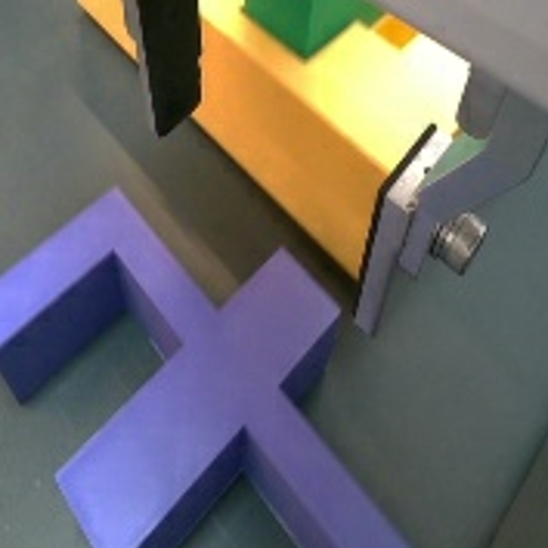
The camera is separated from the spot at pixel x=78, y=181 by 235 mm.
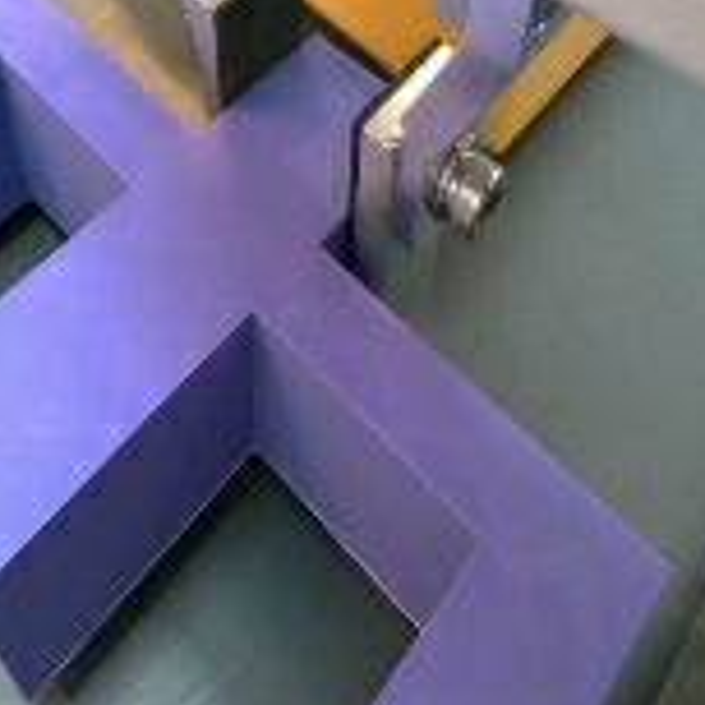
The camera is separated from the spot at pixel x=693, y=698 by 118 mm.
